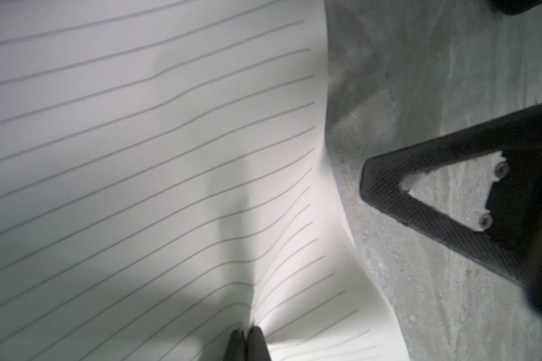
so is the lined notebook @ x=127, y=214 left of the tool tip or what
Yes

